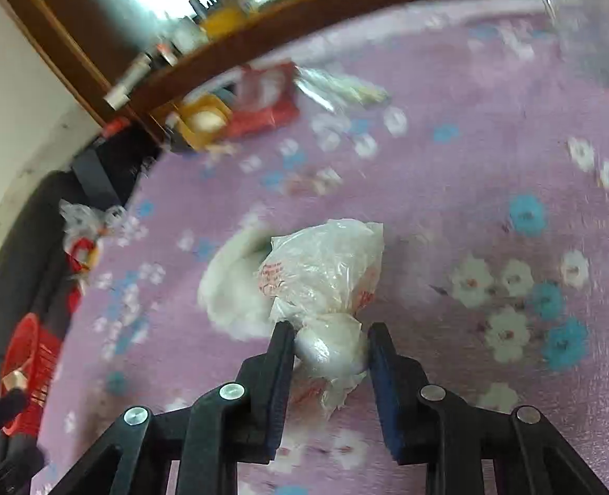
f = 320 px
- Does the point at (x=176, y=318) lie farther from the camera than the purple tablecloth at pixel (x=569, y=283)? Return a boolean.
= True
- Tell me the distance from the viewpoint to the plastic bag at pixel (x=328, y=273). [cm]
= 12
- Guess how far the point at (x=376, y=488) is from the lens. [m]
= 0.11
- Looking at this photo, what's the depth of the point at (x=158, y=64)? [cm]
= 83
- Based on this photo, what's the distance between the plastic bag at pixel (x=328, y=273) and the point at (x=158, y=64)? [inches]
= 41
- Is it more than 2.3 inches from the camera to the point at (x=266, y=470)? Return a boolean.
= True
